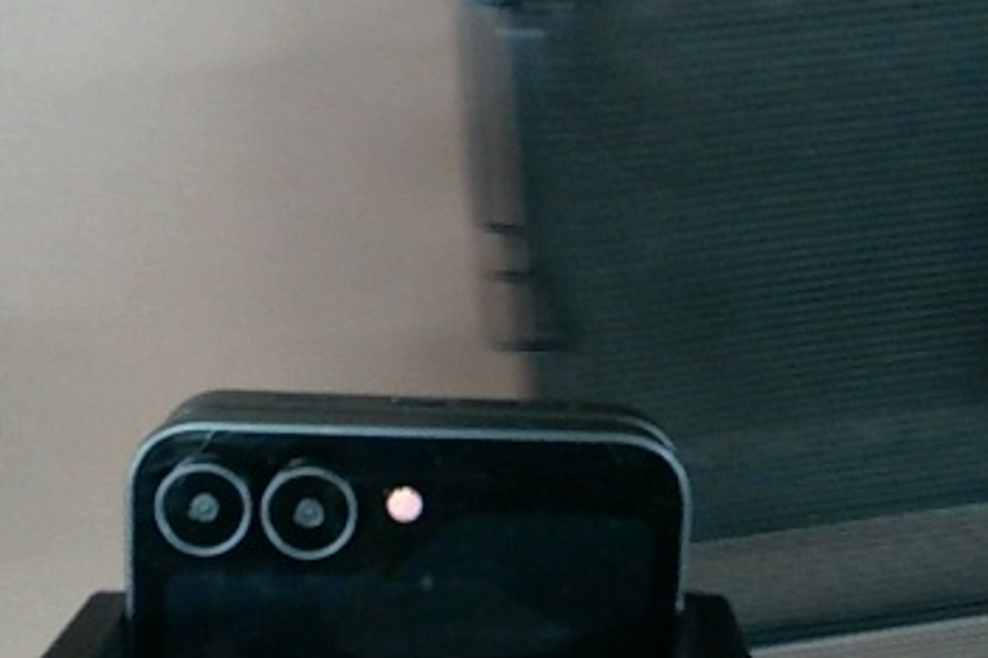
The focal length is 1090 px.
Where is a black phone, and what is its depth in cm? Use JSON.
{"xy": [403, 603], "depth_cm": 13.9}
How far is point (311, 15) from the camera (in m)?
0.379
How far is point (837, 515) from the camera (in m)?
0.394
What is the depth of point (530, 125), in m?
0.255
